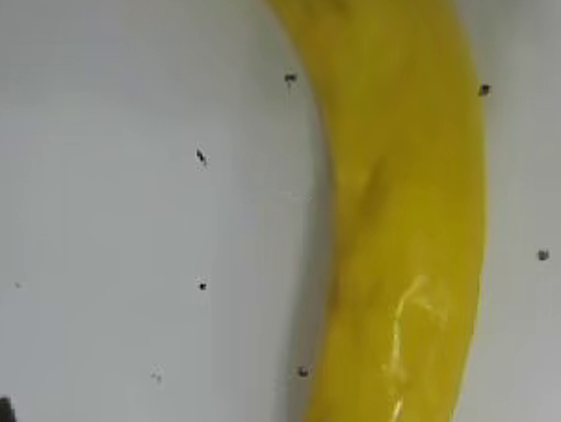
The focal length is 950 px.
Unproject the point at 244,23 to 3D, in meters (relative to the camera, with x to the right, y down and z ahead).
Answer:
(-0.007, -0.038, 0.193)

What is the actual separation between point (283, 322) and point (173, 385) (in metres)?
0.026

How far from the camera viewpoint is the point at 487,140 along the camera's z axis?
19.1 centimetres

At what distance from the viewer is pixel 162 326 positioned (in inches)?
7.85

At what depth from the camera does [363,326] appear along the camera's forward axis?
0.176m

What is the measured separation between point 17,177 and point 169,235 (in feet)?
0.106

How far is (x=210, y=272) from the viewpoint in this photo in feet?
0.649

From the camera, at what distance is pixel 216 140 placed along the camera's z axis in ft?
0.641

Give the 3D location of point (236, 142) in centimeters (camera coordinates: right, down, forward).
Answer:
(-0.9, -1.4, 19.5)

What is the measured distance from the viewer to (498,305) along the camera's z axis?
0.636 feet

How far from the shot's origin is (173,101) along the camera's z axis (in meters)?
0.195

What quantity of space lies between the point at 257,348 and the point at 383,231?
4.2 cm

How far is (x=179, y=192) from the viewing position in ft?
0.645

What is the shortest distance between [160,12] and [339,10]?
4.1 centimetres

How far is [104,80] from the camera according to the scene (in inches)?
7.71

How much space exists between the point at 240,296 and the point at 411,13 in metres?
0.067

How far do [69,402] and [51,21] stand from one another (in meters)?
0.078

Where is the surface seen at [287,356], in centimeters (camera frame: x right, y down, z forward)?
(0.1, 3.0, 19.8)
